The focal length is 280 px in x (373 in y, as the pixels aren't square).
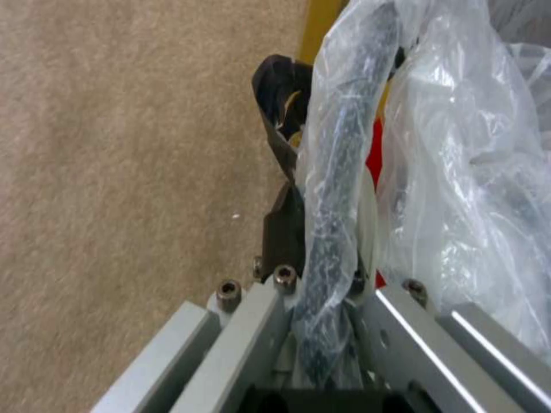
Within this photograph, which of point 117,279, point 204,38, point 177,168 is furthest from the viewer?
point 204,38

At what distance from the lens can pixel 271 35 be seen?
1.512 ft

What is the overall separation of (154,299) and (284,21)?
38.5 cm

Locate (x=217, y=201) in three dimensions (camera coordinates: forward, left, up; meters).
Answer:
(0.366, 0.073, 0.006)

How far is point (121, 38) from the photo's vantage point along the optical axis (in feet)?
1.37

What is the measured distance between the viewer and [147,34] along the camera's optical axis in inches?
16.81

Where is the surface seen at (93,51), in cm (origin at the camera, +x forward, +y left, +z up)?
(40.5, 26.2, 16.9)

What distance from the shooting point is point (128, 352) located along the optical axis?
0.30 meters

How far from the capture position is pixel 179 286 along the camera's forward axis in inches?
12.94

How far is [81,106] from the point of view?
0.38 metres

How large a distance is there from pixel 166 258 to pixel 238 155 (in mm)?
139

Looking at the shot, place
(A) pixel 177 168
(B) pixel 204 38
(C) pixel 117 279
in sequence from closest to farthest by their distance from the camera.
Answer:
(C) pixel 117 279, (A) pixel 177 168, (B) pixel 204 38

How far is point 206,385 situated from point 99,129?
394 mm

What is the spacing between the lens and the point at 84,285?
31.5 centimetres

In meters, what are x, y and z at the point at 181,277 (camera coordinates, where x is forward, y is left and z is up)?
(0.332, 0.110, -0.063)

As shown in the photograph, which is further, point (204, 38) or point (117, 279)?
point (204, 38)

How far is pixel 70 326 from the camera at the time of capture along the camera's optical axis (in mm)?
302

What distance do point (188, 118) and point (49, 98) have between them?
18.4cm

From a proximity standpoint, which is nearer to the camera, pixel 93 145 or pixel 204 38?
pixel 93 145

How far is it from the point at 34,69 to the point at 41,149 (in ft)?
0.33

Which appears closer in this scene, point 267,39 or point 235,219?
point 235,219

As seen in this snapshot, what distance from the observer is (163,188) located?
36.1 cm
